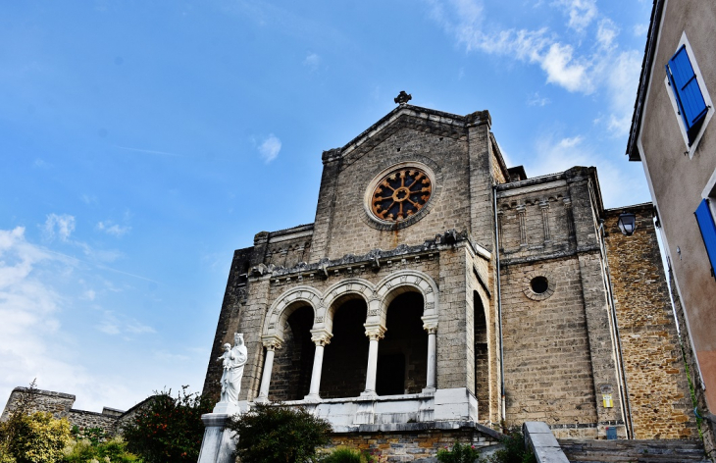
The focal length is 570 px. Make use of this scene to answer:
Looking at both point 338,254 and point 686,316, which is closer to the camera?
point 686,316

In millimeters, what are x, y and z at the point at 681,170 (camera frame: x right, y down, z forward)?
(5769, -1094, 10148)

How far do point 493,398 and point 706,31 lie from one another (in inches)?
424

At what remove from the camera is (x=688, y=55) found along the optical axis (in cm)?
926

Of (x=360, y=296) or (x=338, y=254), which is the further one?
(x=338, y=254)

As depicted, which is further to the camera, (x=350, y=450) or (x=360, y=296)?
(x=360, y=296)

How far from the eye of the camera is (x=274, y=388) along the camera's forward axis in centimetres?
1852

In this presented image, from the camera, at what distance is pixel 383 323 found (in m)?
15.5

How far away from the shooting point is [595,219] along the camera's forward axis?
18672 millimetres

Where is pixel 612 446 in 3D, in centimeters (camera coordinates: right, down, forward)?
(444, 375, 991)

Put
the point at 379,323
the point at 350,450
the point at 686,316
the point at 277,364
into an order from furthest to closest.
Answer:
the point at 277,364
the point at 379,323
the point at 350,450
the point at 686,316

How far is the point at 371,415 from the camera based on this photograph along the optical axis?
13.7 m

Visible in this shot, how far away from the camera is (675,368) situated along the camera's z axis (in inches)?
659

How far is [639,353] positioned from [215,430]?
12.7m

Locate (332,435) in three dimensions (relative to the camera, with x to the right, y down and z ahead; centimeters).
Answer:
(-63, 493, 1377)

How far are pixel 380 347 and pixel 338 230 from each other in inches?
206

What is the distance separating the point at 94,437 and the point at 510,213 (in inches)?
681

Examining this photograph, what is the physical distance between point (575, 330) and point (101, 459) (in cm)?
1431

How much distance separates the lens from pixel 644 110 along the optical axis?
39.6ft

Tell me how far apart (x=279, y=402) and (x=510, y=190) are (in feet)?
34.4

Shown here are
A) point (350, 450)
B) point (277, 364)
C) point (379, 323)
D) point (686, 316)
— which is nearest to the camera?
point (686, 316)

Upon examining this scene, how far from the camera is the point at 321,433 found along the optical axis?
39.8 feet

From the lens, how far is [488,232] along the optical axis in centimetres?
1864
